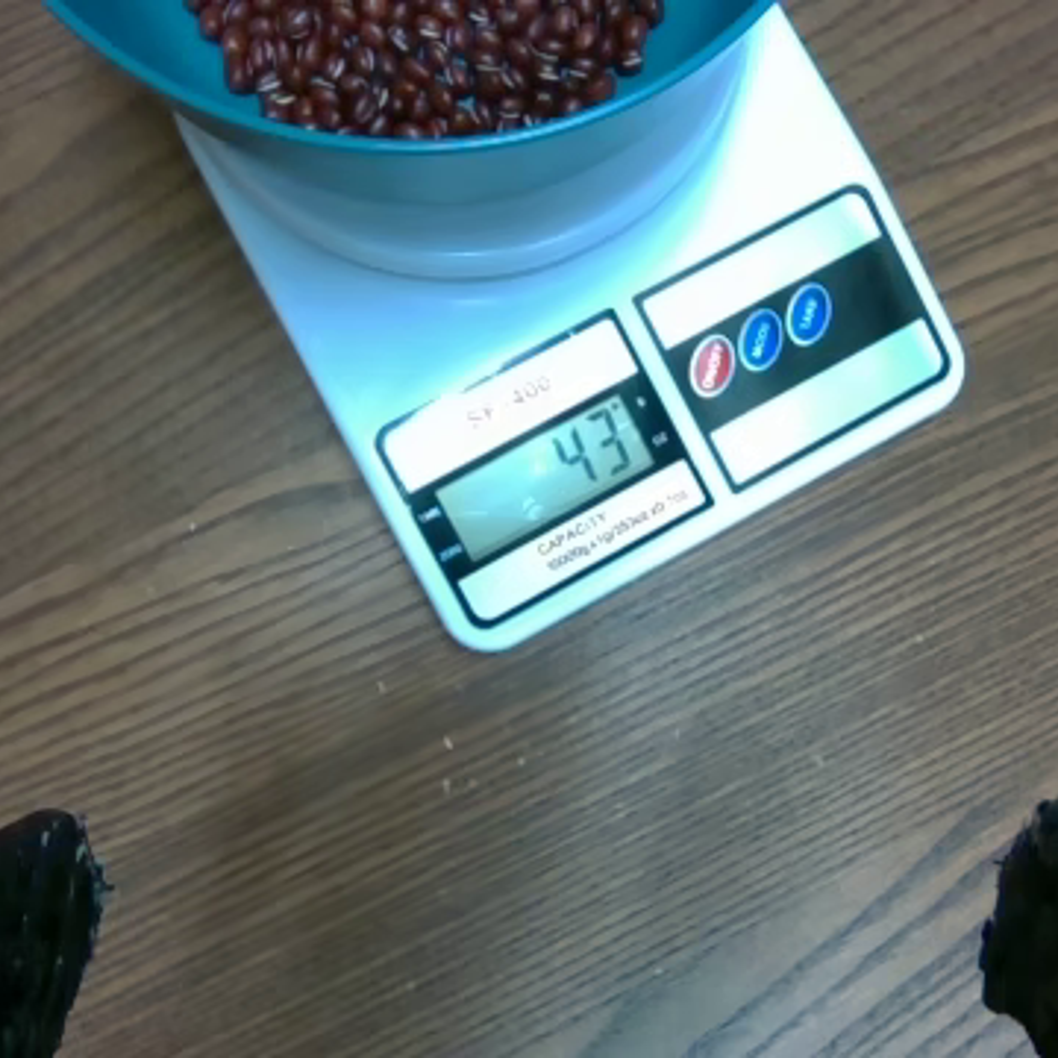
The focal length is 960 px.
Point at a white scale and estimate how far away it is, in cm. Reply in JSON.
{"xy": [606, 354], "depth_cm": 23.7}
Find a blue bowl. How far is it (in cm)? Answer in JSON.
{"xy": [301, 148], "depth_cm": 15.8}
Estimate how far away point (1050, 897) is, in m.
0.09
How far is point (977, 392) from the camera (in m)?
0.26
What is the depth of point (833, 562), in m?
0.26
